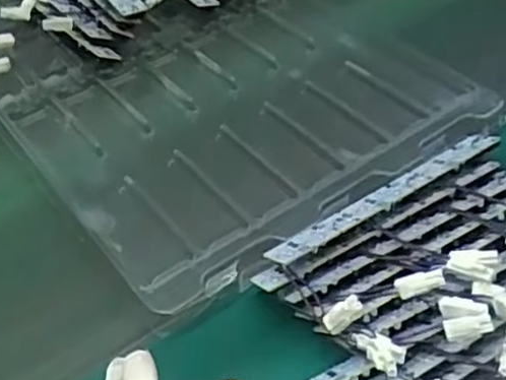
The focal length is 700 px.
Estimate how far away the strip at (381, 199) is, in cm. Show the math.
Opposite edges: (272, 260), (494, 137)
Actual size ≈ 16.8 cm
Size in pixels = √((494 - 272)² + (260 - 137)²) = 254 px
Distance from the camera = focal length × actual size / size in pixels = 700 × 16.8 / 254 = 46.3 cm
